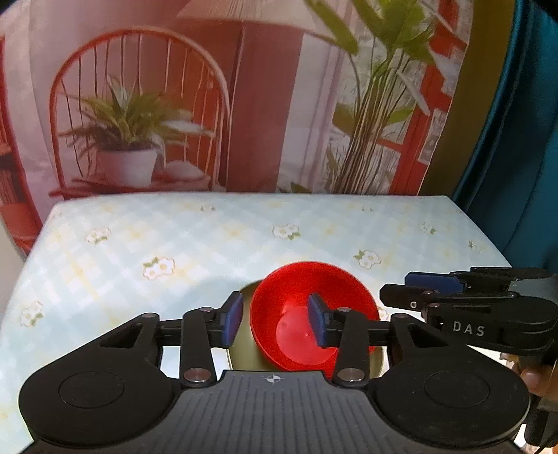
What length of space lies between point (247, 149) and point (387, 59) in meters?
0.34

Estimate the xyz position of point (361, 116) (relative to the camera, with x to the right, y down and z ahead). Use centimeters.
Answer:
(17.7, -23.6, 46.3)

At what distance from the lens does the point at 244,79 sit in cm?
39.4

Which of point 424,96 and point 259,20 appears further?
point 424,96

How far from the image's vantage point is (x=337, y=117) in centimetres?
46.3

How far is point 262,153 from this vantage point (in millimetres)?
503

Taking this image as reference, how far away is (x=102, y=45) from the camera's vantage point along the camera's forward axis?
0.29m

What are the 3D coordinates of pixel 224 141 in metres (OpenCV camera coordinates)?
(-0.092, -0.177, 0.473)

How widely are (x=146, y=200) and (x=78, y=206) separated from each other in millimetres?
151

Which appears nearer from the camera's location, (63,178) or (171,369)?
(171,369)

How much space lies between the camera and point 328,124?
1.551 ft

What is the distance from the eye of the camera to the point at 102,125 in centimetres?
39.2

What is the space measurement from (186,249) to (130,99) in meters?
0.30

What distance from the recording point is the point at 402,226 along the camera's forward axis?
45.5 cm

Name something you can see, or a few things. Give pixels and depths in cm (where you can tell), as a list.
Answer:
- printed backdrop [139, 122]: 40.9 cm
- red bowl [303, 314]

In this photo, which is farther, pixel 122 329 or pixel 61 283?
pixel 61 283

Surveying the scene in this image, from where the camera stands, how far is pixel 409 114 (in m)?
0.46

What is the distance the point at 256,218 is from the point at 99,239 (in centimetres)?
25.8
